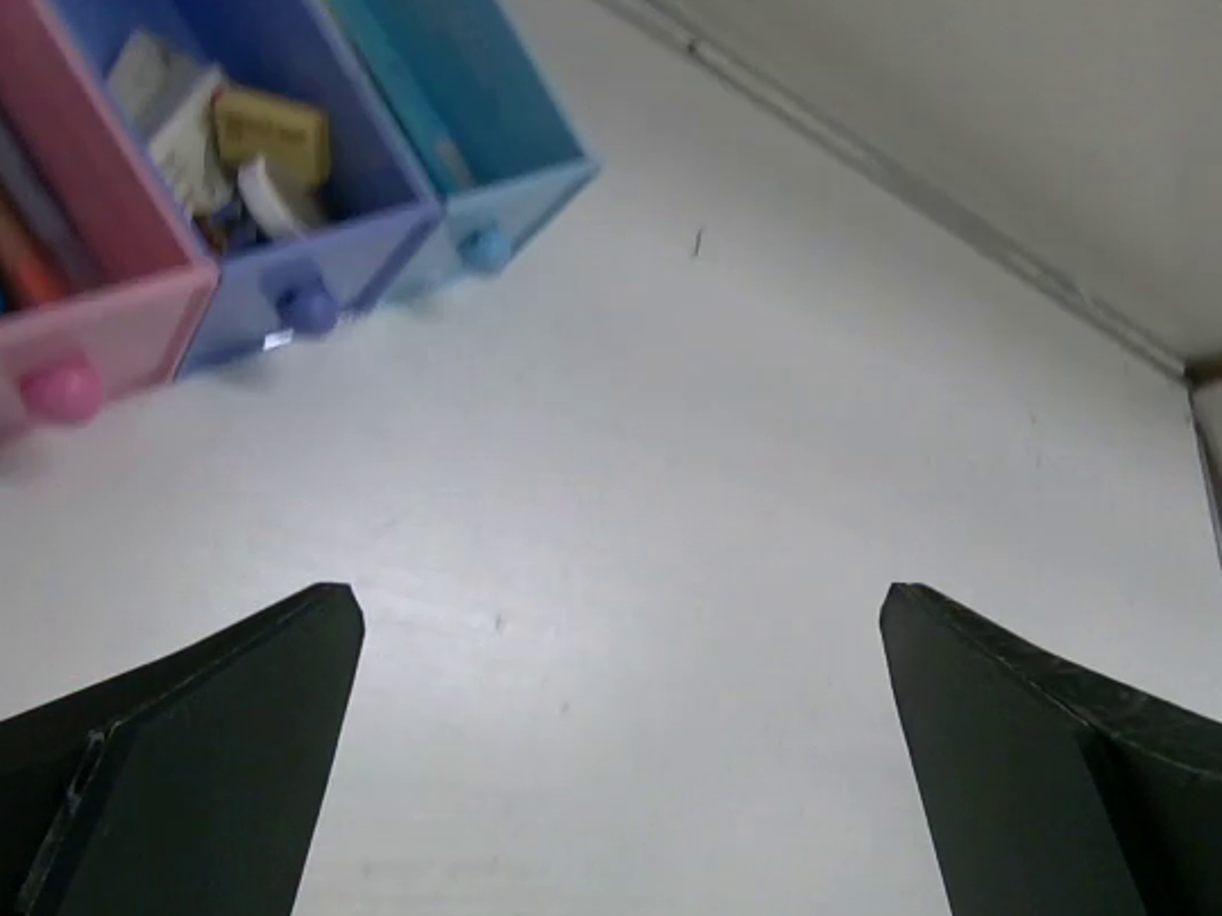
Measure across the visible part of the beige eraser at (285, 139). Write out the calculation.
Actual size ≈ 3.7 cm
Edges: (216, 121), (330, 152)
Size in pixels = √((330 − 216)² + (152 − 121)²) = 118 px
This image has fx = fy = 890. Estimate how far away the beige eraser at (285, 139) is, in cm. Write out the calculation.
Depth = focal length × actual size / size in pixels = 890 × 3.7 / 118 = 27.9 cm
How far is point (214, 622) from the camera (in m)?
0.275
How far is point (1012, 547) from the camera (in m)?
0.550
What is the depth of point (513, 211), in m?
0.316
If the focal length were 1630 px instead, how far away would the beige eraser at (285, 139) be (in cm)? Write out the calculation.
Depth = focal length × actual size / size in pixels = 1630 × 3.7 / 118 = 51.1 cm
